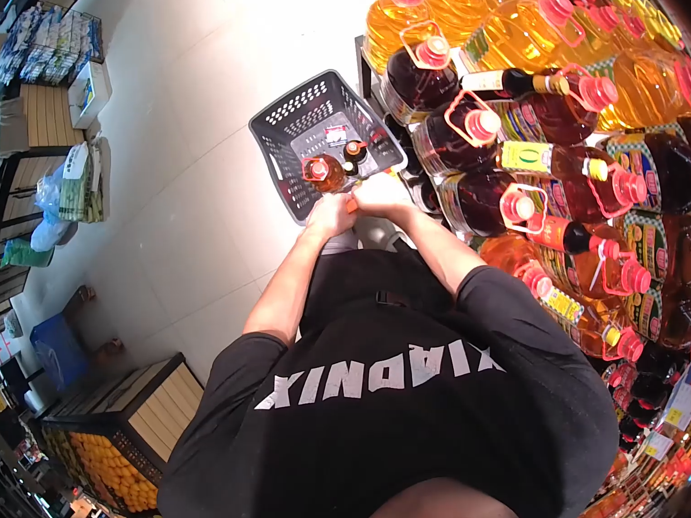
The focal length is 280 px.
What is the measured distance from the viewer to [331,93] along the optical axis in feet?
3.222

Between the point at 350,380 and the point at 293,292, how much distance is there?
8.49 inches

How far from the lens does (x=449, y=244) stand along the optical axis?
419mm

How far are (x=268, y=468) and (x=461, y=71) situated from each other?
80.1 centimetres

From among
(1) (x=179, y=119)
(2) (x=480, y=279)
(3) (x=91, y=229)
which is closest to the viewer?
(2) (x=480, y=279)

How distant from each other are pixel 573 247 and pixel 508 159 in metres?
0.211

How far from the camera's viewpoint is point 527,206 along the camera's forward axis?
1.305 ft

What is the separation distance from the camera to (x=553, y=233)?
432 millimetres

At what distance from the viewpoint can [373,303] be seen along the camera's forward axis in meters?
0.432

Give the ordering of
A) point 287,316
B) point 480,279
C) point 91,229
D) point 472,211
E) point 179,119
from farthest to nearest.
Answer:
point 91,229
point 179,119
point 472,211
point 287,316
point 480,279

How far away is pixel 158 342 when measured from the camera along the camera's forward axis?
65.33 inches

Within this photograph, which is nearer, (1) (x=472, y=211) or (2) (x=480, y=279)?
(2) (x=480, y=279)

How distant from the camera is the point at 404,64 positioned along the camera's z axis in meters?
0.467

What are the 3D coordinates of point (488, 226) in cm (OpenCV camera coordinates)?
(31.6, -7.4, 55.5)

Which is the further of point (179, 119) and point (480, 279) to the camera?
point (179, 119)

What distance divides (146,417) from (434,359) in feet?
5.072

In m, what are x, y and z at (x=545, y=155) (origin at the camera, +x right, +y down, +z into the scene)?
(0.348, -0.182, 0.364)

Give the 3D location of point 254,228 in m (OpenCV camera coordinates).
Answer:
(-0.480, -0.165, 1.417)

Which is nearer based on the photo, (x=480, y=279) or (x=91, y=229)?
(x=480, y=279)

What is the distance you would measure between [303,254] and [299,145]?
0.968 meters

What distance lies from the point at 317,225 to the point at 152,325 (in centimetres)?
186.1

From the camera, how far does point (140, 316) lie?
164.8 centimetres

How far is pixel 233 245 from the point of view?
1.468 metres
